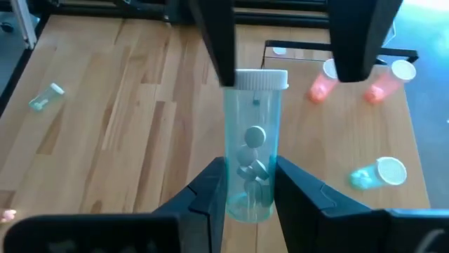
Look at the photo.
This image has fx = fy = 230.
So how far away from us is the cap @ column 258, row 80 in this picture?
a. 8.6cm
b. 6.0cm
a.
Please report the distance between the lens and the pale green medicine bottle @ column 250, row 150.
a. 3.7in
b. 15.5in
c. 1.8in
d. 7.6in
a.
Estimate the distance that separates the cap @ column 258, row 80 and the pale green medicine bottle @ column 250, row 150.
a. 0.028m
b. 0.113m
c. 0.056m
a.
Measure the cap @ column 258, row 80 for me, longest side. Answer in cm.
2.0cm
